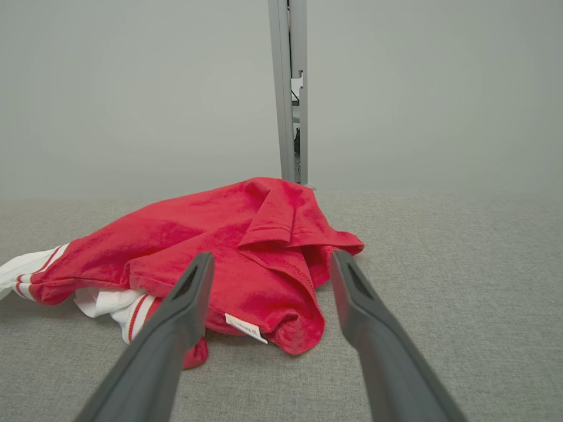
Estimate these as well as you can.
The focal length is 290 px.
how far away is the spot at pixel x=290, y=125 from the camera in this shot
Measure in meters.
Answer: Roughly 0.693 m
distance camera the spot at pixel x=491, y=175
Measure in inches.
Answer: Roughly 27.6 in
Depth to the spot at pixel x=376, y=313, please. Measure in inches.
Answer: Roughly 3.0 in
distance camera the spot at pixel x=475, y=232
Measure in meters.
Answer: Roughly 0.329 m
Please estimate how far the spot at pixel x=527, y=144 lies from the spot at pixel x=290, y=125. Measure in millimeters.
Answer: Roughly 525 mm
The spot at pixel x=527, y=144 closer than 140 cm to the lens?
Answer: Yes
